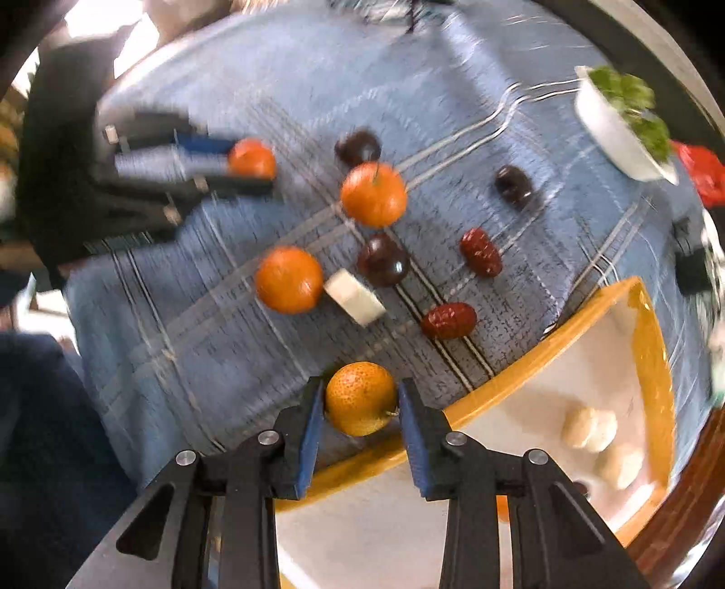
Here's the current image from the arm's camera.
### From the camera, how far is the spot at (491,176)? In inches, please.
6.2 in

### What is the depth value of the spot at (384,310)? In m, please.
0.150 m

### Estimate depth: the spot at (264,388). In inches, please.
5.7 in

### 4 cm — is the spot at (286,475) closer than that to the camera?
no

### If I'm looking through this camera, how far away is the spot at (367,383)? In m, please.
0.110 m

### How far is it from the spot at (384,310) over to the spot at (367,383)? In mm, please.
51 mm

